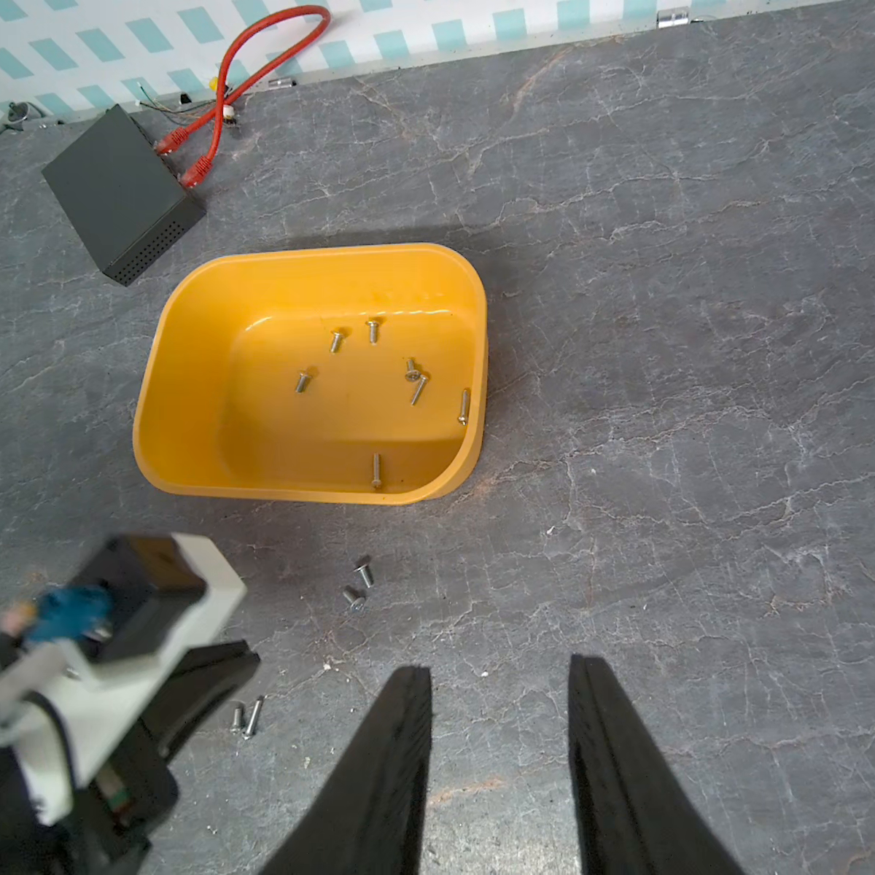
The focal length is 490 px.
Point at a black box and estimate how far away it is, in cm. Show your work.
Position in the image: (127, 205)
Edges: (76, 230), (163, 162)
Span in the image = sqrt((163 - 76)**2 + (230 - 162)**2) = 110 px
True span ~ 10.0 cm
Depth = focal length * true span / span in the image = 490 * 10.0 / 110 = 44.5 cm
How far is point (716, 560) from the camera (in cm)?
30.8
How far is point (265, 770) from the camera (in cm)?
32.6
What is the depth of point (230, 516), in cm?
38.0
